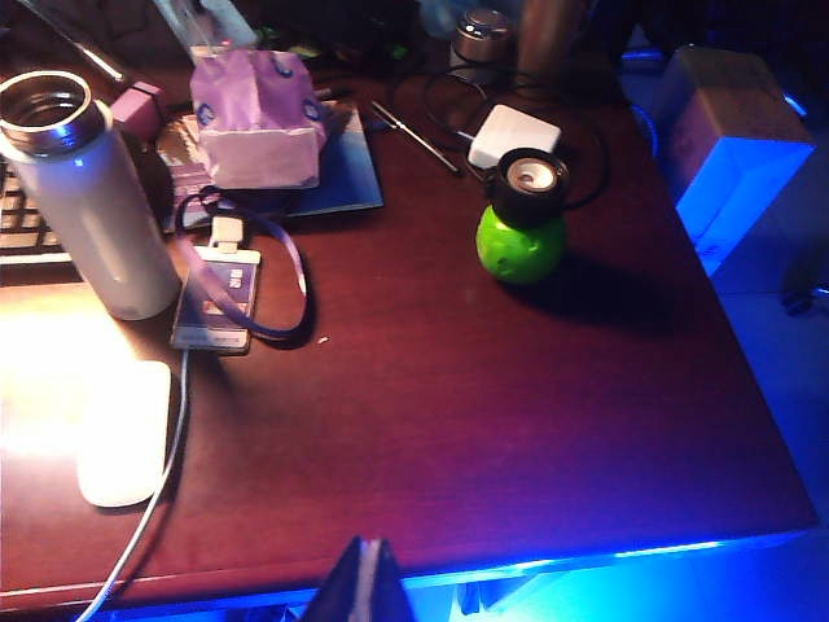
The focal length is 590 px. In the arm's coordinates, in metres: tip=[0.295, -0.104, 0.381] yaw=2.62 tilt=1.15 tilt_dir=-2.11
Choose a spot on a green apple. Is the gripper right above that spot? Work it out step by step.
Green apple: at (521, 244)
Spot straight below the gripper: below the picture
Error right in the picture ≈ 0.098 m
Error up in the picture ≈ 0.321 m
Picture right, in the arm's axes = (cos(yaw), sin(yaw)) = (cos(2.62), sin(2.62)) = (-0.867, 0.498)
Picture up, in the arm's axes = (-sin(yaw), cos(yaw)) = (-0.498, -0.867)
Move = error right · picture right + error up · picture up = 0.098 · (-0.867, 0.498) + 0.321 · (-0.498, -0.867) = (-0.245, -0.230) m
Goal = tip + move = (0.295, -0.104) + (-0.245, -0.230) = (0.050, -0.334) m
Distance to move = √((-0.245)² + (-0.230)²) = 0.336 m
Lined up (within 0.02 m)? 0.336 ≥ 0.02, so no
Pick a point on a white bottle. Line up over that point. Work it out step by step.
White bottle: at (88, 196)
Spot straight below the gripper: below the picture
Error right in the picture ≈ -0.205 m
Error up in the picture ≈ 0.258 m
Picture right, in the arm's axes = (cos(yaw), sin(yaw)) = (cos(2.62), sin(2.62)) = (-0.867, 0.498)
Picture up, in the arm's axes = (-sin(yaw), cos(yaw)) = (-0.498, -0.867)
Move = error right · picture right + error up · picture up = -0.205 · (-0.867, 0.498) + 0.258 · (-0.498, -0.867) = (0.049, -0.326) m
Goal = tip + move = (0.295, -0.104) + (0.049, -0.326) = (0.344, -0.430) m
Distance to move = √(0.049² + (-0.326)²) = 0.330 m
Lined up before the move (within 0.02 m)? 0.330 ≥ 0.02, so no
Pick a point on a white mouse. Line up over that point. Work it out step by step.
White mouse: at (124, 432)
Spot straight below the gripper: below the picture
Error right in the picture ≈ -0.203 m
Error up in the picture ≈ 0.161 m
Picture right, in the arm's axes = (cos(yaw), sin(yaw)) = (cos(2.62), sin(2.62)) = (-0.867, 0.498)
Picture up, in the arm's axes = (-sin(yaw), cos(yaw)) = (-0.498, -0.867)
Move = error right · picture right + error up · picture up = -0.203 · (-0.867, 0.498) + 0.161 · (-0.498, -0.867) = (0.096, -0.241) m
Goal = tip + move = (0.295, -0.104) + (0.096, -0.241) = (0.391, -0.345) m
Distance to move = √(0.096² + (-0.241)²) = 0.259 m
Lined up before the move (within 0.02 m)? 0.259 ≥ 0.02, so no
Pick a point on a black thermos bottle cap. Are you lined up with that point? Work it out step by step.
Black thermos bottle cap: at (531, 185)
Spot straight below the gripper: below the picture
Error right in the picture ≈ 0.099 m
Error up in the picture ≈ 0.343 m
Picture right, in the arm's axes = (cos(yaw), sin(yaw)) = (cos(2.62), sin(2.62)) = (-0.867, 0.498)
Picture up, in the arm's axes = (-sin(yaw), cos(yaw)) = (-0.498, -0.867)
Move = error right · picture right + error up · picture up = 0.099 · (-0.867, 0.498) + 0.343 · (-0.498, -0.867) = (-0.257, -0.248) m
Goal = tip + move = (0.295, -0.104) + (-0.257, -0.248) = (0.038, -0.352) m
Distance to move = √((-0.257)² + (-0.248)²) = 0.357 m
Lined up (within 0.02 m)? 0.357 ≥ 0.02, so no
